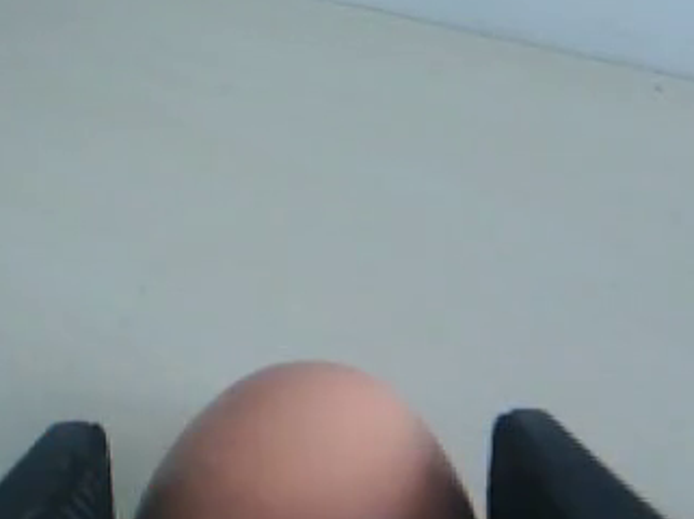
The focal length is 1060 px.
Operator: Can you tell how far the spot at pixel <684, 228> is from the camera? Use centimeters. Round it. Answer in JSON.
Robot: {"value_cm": 43}
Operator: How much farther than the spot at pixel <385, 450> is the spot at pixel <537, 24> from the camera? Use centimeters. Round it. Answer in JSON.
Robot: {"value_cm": 42}
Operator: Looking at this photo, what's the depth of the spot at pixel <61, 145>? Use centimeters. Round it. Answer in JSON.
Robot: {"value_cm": 52}
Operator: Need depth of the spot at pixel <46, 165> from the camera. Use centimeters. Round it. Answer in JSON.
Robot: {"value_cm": 50}
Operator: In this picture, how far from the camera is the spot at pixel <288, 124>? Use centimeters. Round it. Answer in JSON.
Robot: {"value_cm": 51}
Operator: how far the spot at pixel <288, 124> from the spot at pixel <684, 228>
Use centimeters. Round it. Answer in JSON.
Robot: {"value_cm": 19}
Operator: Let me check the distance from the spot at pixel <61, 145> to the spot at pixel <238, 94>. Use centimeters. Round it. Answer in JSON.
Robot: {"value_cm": 9}
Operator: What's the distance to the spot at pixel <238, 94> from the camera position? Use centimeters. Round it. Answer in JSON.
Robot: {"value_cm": 53}
